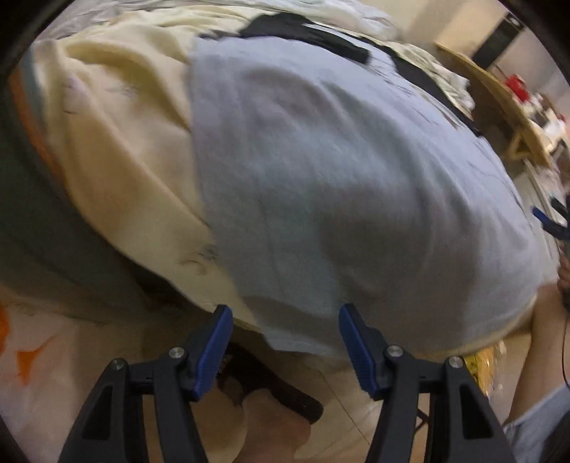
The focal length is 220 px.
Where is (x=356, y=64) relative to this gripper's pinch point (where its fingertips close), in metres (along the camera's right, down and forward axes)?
(0.081, -0.242, 0.045)

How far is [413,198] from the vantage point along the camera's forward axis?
0.277ft

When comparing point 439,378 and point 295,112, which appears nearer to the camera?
point 439,378

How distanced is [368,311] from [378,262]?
0.03 metres

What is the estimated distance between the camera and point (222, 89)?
8.0cm

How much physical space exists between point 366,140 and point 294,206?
0.04 m

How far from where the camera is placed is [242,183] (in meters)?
0.09

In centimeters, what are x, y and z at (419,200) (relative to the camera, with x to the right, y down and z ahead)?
(6.0, -2.1, 8.4)

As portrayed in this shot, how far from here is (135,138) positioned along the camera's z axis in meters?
0.07

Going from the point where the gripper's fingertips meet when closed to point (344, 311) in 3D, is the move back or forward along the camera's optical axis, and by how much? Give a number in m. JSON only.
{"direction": "back", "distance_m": 0.030}

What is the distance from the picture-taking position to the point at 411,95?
18.2 centimetres

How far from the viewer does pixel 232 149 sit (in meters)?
0.08

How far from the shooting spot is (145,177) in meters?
0.07

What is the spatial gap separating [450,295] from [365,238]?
6.6 centimetres

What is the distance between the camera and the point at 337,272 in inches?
4.07

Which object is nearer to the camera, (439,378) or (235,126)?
(439,378)

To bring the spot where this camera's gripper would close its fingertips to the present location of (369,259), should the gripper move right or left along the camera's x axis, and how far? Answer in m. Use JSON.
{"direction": "right", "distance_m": 0.040}

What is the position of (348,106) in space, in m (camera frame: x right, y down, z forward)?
(0.030, -0.067, 0.087)

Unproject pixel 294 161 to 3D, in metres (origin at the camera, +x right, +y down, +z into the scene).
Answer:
(0.004, -0.033, 0.082)

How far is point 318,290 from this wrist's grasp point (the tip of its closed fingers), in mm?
32

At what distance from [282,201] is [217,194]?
2.7cm

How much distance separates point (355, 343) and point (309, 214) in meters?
0.06

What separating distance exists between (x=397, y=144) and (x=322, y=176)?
4.2cm

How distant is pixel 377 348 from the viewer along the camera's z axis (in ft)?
0.24

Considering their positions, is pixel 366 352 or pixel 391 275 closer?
pixel 366 352
